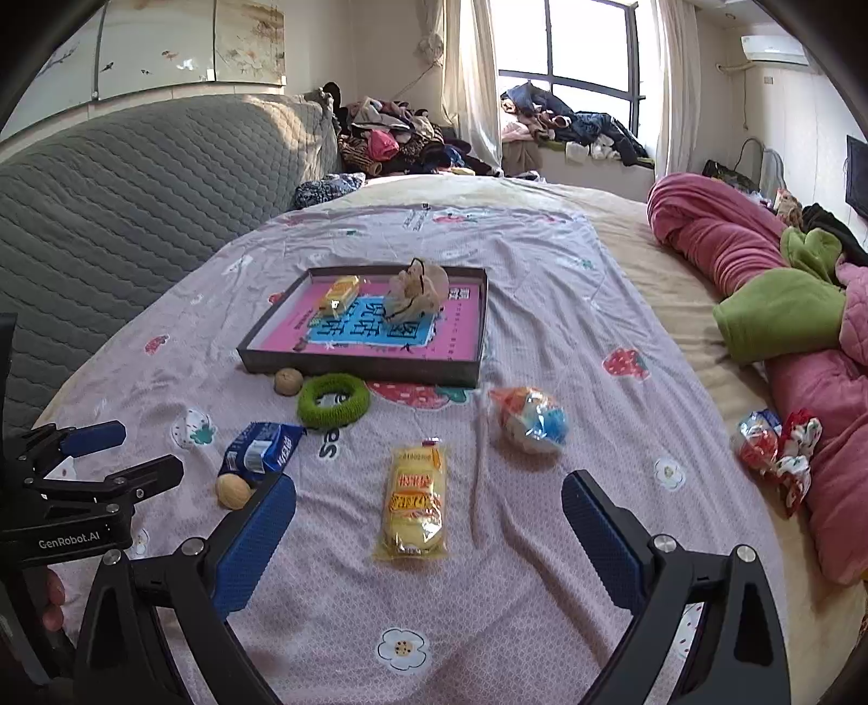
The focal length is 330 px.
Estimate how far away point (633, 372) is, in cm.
33.7
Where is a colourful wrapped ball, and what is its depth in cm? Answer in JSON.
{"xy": [529, 418], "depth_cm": 25.2}
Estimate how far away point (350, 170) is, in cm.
155.3
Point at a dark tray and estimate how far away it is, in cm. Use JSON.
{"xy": [358, 366], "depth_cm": 35.5}
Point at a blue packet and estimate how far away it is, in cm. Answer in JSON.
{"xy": [262, 445], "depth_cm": 26.3}
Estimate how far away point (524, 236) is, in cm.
66.7
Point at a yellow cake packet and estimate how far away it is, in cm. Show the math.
Pixel: (415, 497)
Endpoints: (386, 498), (444, 499)
Apparent span = sqrt((444 - 386)^2 + (499 - 498)^2) = 58 px
Actual span: about 4.0 cm
Distance from the camera = focal length * actual span / apparent span = 330 * 4.0 / 58 = 22.8 cm
